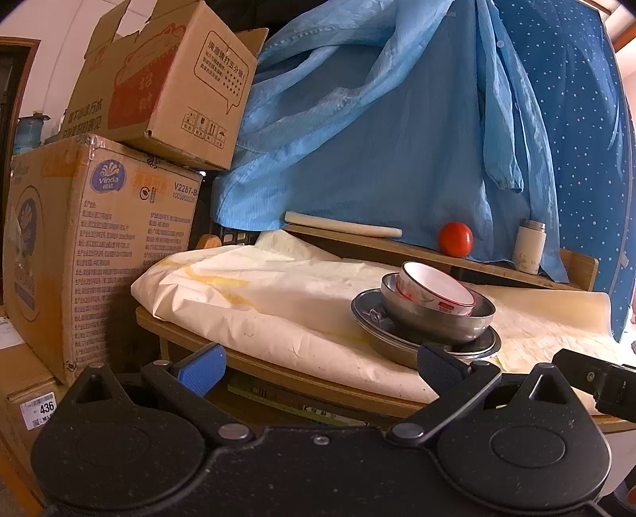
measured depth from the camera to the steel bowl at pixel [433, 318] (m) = 0.248
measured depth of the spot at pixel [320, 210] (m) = 0.597
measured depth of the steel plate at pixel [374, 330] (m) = 0.250
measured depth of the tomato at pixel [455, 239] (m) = 0.511
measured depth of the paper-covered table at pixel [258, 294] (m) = 0.337
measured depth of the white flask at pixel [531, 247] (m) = 0.492
